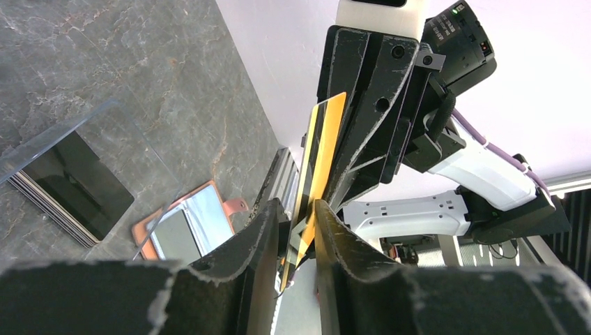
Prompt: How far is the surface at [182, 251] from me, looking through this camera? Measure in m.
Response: The camera is 0.346 metres from the surface at [182, 251].

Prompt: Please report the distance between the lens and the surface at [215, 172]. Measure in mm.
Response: It's 455 millimetres away.

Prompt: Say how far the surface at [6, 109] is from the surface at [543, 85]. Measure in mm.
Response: They're about 805 millimetres apart.

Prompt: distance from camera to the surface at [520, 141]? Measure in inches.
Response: That's 26.3 inches.

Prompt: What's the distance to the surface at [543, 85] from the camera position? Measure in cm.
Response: Maybe 59.8 centimetres.

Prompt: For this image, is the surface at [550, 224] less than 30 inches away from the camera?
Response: Yes

